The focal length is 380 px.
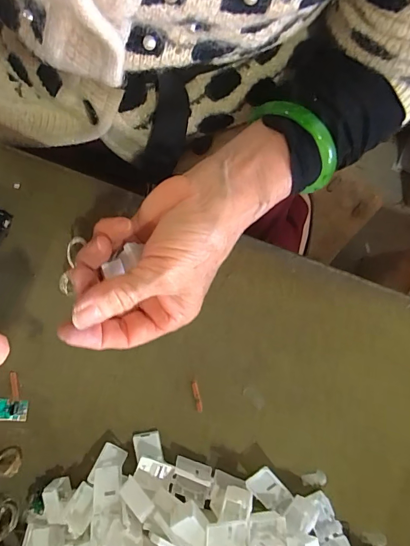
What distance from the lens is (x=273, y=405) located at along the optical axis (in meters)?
0.293

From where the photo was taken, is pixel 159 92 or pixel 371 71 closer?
pixel 371 71

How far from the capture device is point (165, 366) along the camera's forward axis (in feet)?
0.959

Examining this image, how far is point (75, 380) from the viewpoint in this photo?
297 millimetres

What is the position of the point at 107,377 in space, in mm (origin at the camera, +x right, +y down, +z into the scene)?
(-75, 79, 296)

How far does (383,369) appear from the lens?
292 mm

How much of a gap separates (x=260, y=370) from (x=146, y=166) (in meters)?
0.206

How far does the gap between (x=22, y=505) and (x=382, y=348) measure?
0.954ft

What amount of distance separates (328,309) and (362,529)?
0.157 metres

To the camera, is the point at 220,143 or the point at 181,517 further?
the point at 220,143

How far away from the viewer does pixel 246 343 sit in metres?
0.291

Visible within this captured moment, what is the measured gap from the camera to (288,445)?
0.953 feet

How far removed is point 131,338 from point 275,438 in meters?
0.134

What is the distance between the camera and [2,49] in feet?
1.046

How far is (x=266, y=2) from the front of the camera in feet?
0.594

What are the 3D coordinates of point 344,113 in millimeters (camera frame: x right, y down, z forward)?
(97, -112, 262)

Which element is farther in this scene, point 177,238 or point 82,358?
point 82,358

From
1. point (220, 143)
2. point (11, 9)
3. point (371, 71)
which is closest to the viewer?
point (11, 9)

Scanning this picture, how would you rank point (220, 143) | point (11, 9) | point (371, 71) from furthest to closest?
point (220, 143)
point (371, 71)
point (11, 9)

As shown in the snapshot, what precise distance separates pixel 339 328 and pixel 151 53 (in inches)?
9.11

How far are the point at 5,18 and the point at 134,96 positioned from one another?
99 millimetres

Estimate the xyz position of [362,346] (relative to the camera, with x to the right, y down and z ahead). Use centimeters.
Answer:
(11.7, 5.4, 29.1)

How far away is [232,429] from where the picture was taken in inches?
11.51
